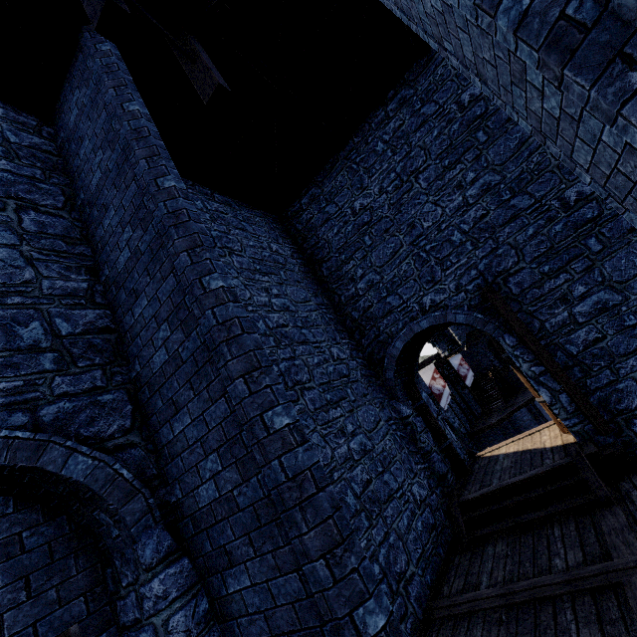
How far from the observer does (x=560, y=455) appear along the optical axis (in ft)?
20.4

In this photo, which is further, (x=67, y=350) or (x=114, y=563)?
(x=67, y=350)

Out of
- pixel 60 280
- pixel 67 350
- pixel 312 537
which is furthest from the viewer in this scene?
pixel 60 280

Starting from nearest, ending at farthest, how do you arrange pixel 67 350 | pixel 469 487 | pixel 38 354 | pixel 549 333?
pixel 38 354 → pixel 67 350 → pixel 549 333 → pixel 469 487

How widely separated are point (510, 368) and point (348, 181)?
33599 mm

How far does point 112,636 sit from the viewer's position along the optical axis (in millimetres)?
2994

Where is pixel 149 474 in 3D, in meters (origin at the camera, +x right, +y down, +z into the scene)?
(-1.80, 1.66, 3.40)

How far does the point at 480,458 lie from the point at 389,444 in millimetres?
3571

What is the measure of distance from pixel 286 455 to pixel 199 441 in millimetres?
1057

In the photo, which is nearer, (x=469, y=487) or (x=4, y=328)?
(x=4, y=328)

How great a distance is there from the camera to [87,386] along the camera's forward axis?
11.4 feet

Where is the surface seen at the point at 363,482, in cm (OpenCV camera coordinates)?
(82, 296, 576)

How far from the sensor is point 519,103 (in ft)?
9.49

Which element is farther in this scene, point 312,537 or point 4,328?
point 4,328

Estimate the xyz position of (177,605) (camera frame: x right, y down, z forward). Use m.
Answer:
(-1.21, 2.47, 2.74)

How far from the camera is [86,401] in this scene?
3393 millimetres

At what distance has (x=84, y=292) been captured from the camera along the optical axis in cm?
414

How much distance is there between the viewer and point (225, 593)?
2875 millimetres

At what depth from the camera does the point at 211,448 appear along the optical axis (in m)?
3.03

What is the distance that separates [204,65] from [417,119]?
580 centimetres

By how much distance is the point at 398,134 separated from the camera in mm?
8578

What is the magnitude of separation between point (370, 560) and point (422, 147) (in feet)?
29.4

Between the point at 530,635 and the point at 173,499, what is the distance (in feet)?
14.1
